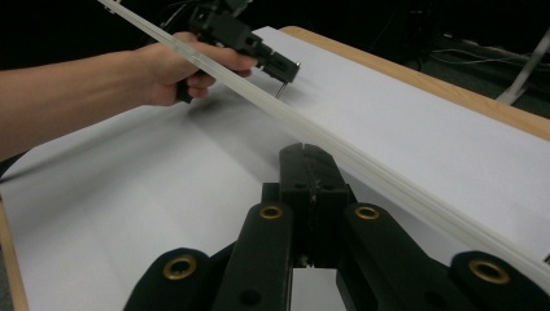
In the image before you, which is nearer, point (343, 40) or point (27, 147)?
point (27, 147)

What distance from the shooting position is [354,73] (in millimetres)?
457

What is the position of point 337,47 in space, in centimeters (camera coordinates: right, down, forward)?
(12.7, -21.6, 56.2)

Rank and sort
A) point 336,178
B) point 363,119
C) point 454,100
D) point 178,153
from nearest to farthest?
1. point 336,178
2. point 178,153
3. point 363,119
4. point 454,100

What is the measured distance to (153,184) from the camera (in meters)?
0.302

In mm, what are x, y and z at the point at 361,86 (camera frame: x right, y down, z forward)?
(132, -105, 429)

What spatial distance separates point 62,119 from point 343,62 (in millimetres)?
404

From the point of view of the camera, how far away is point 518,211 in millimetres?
265

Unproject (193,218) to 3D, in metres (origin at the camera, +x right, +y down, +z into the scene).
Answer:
(-0.077, 0.061, 0.271)

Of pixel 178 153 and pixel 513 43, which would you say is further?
pixel 513 43

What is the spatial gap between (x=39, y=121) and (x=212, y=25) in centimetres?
18.8

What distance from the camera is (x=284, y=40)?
0.553 meters

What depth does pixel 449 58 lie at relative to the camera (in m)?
1.755

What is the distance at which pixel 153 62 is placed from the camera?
0.288m

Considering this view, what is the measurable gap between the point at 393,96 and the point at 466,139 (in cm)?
11.2

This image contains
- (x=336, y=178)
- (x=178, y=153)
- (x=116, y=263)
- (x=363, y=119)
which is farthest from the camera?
(x=363, y=119)

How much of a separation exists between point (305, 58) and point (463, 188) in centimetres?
32.4

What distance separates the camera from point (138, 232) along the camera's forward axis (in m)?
0.262

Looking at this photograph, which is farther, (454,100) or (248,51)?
(454,100)

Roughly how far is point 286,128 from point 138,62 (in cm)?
18.1

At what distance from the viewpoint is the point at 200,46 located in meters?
0.302

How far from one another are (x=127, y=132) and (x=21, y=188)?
0.403 feet

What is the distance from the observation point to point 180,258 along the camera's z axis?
0.059 metres
